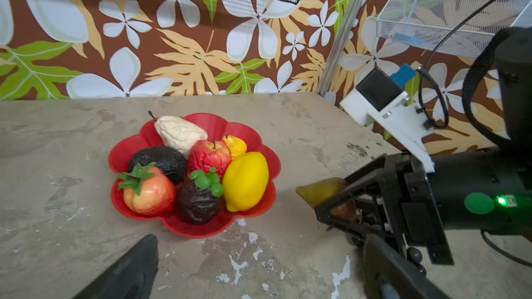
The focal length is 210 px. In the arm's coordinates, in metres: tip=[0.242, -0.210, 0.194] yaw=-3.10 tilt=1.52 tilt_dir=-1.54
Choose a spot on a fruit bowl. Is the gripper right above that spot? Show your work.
Fruit bowl: at (217, 127)
Going straight down, the gripper lands: below the image
Error right in the image: about -0.056 m
Error up in the image: about 0.321 m
Image right, in the arm's axes = (cos(yaw), sin(yaw)) = (cos(-3.10), sin(-3.10)) = (-0.999, -0.042)
Image up, in the arm's axes = (-sin(yaw), cos(yaw)) = (0.042, -0.999)
Move = error right * image right + error up * image up = -0.056 * (-0.999, -0.042) + 0.321 * (0.042, -0.999) = (0.069, -0.318) m
Goal = tip + move = (0.242, -0.210) + (0.069, -0.318) = (0.311, -0.528) m
Distance to move = sqrt(0.069^2 + (-0.318)^2) = 0.325 m
Lined up (within 0.02 m)? 0.325 >= 0.02, so no
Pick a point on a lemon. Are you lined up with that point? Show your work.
Lemon: at (246, 173)
Going straight down, the gripper lands: below the image
Error right in the image: about 0.007 m
Error up in the image: about 0.167 m
Image right, in the arm's axes = (cos(yaw), sin(yaw)) = (cos(-3.10), sin(-3.10)) = (-0.999, -0.042)
Image up, in the arm's axes = (-sin(yaw), cos(yaw)) = (0.042, -0.999)
Move = error right * image right + error up * image up = 0.007 * (-0.999, -0.042) + 0.167 * (0.042, -0.999) = (0.000, -0.167) m
Goal = tip + move = (0.242, -0.210) + (0.000, -0.167) = (0.242, -0.377) m
Distance to move = sqrt(0.000^2 + (-0.167)^2) = 0.167 m
Lined up (within 0.02 m)? 0.167 >= 0.02, so no
